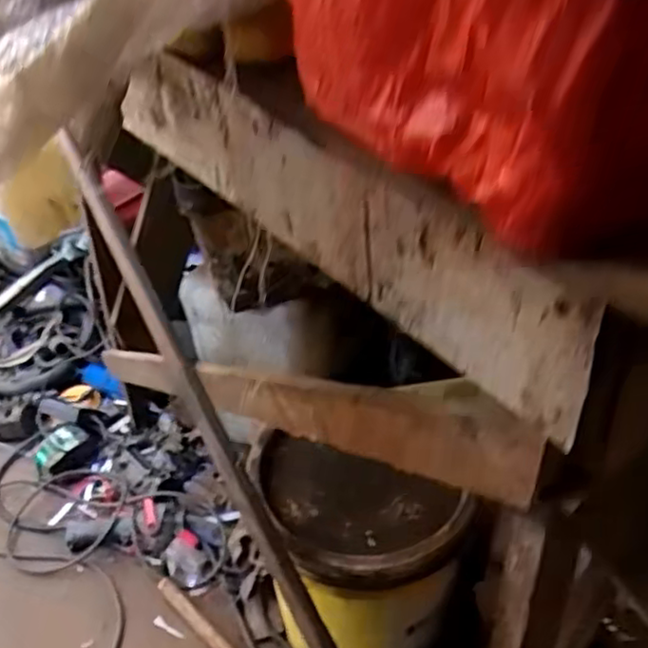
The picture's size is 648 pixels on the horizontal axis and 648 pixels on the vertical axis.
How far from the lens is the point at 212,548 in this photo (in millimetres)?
1096

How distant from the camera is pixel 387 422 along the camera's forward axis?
43.4cm

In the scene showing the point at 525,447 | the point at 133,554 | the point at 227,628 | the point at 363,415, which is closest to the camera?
the point at 525,447

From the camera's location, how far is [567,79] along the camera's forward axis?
7.14 inches

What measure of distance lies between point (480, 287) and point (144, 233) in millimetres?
1070

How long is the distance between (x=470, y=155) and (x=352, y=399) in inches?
10.71

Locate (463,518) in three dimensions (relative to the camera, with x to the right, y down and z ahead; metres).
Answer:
(0.153, 0.214, 0.749)

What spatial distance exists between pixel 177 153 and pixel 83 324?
1.056 m

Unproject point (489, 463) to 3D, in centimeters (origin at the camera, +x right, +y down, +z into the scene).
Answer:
(8.8, 7.3, 35.9)

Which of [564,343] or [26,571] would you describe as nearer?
[564,343]

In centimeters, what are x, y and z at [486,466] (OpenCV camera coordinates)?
(8.6, 7.6, 36.2)

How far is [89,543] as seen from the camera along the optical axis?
3.734 feet

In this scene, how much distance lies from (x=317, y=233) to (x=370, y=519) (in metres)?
0.459

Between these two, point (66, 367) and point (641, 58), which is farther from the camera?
point (66, 367)

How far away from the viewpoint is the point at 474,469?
0.371 m

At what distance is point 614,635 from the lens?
87.9 cm

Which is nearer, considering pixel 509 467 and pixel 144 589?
pixel 509 467

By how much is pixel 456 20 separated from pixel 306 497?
68.5cm

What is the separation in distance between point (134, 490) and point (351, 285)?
0.918 meters

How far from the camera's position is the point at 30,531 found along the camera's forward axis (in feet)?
3.820

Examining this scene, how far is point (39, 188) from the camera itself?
1.542m

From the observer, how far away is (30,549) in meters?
1.143

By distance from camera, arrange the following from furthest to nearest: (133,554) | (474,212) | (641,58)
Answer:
(133,554)
(474,212)
(641,58)
